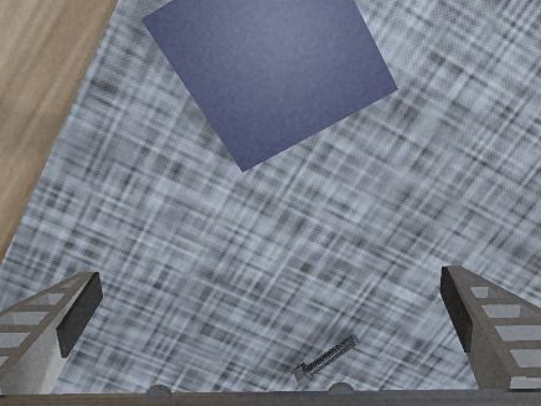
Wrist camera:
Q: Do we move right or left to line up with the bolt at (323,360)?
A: Right.
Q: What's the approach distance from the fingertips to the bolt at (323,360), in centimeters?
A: Around 5.2 cm forward.
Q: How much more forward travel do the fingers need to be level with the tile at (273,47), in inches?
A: 1.7 in or so.
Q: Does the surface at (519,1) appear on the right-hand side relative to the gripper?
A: Yes
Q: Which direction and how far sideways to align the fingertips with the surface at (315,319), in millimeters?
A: Something like 15 mm to the right.
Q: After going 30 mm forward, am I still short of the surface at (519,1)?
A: Yes
